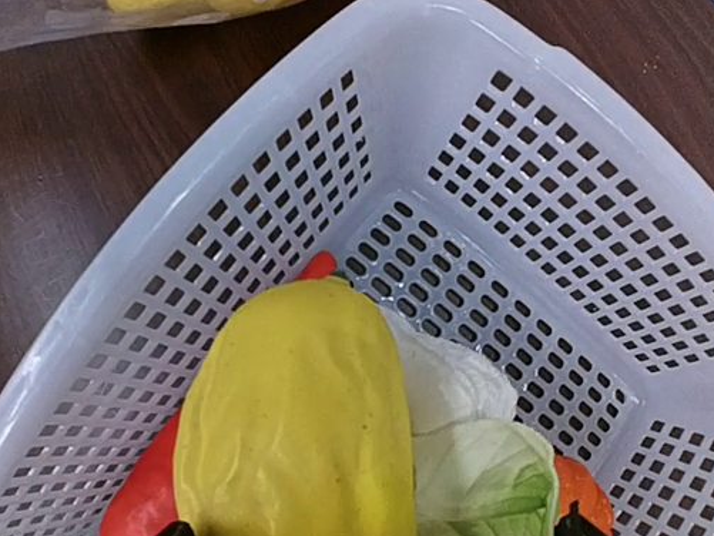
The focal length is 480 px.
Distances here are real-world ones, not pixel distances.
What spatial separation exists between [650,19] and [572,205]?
234 millimetres

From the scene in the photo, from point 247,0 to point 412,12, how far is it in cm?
9.2

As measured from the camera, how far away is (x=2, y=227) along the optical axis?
0.748ft

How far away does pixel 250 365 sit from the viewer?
10.0 cm

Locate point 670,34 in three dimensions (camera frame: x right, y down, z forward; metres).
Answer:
(0.238, -0.182, 0.288)

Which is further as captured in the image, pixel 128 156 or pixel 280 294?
pixel 128 156

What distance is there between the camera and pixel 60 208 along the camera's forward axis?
232 mm

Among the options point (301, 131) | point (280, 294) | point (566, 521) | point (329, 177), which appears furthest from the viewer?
point (329, 177)

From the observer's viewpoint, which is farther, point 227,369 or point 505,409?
point 505,409

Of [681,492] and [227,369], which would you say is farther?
[681,492]

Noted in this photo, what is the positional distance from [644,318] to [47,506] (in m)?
0.278

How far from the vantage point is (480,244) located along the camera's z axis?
23.8 cm

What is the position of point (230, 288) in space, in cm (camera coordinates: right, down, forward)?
(-5.0, 0.8, 18.5)

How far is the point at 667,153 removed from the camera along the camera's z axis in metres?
0.147

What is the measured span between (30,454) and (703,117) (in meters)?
0.425

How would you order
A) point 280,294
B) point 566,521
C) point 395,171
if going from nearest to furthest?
point 566,521 → point 280,294 → point 395,171

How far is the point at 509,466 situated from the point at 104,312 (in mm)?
120

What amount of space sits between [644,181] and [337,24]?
0.396 feet

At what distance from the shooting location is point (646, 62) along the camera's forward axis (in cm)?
27.9

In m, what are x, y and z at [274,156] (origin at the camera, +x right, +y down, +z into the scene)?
(-0.027, -0.037, 0.154)

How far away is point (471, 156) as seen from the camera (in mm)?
204

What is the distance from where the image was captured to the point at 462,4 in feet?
0.495

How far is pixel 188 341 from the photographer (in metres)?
0.181
